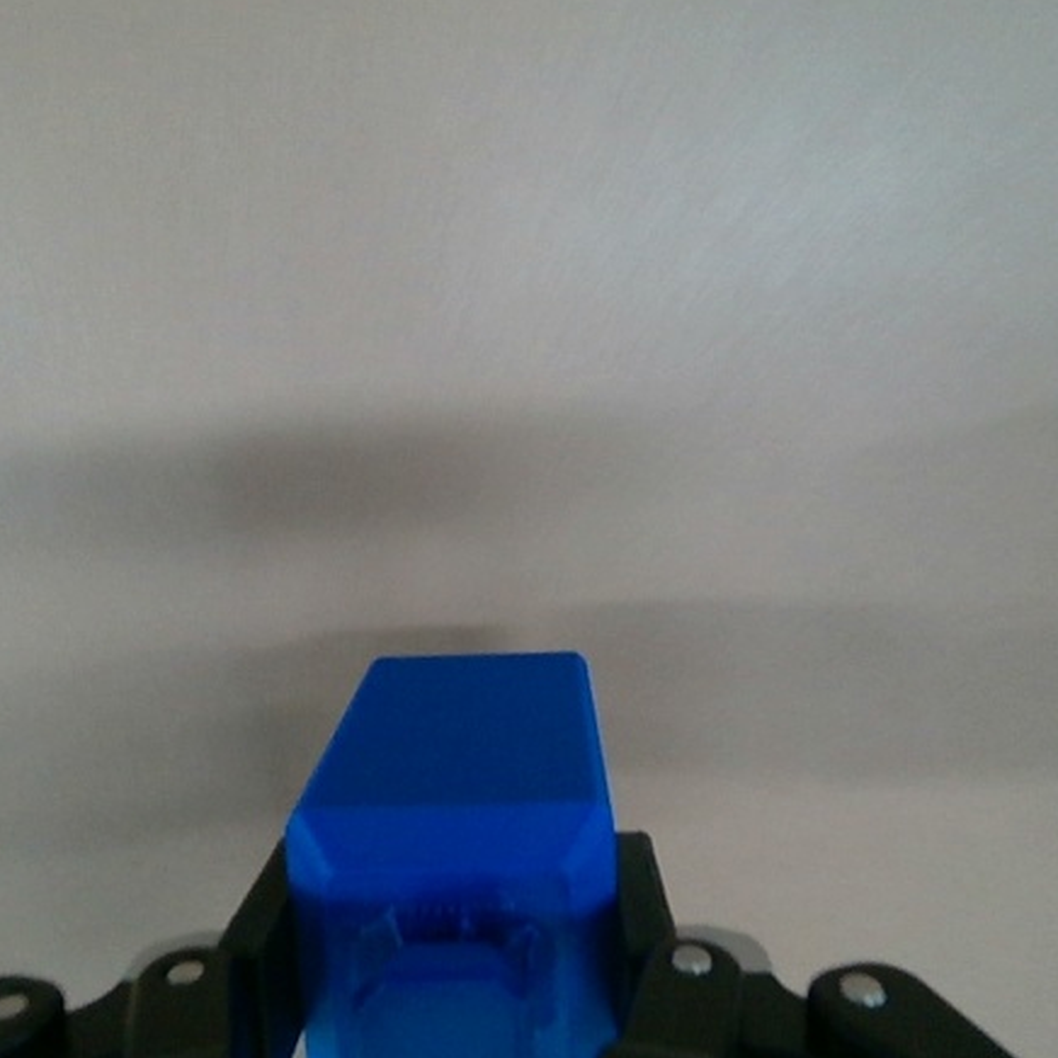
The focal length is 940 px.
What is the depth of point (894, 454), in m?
0.242
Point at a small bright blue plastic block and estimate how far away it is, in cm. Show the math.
Position in the image: (452, 831)
Opposite edges: (293, 890), (615, 882)
Size in pixels = sqrt((615 - 293)^2 + (890 - 882)^2) = 322 px
True size: about 4.4 cm
Depth = focal length * true size / size in pixels = 940 * 4.4 / 322 = 12.8 cm
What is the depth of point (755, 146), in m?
0.227
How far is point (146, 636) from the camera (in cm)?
25.3
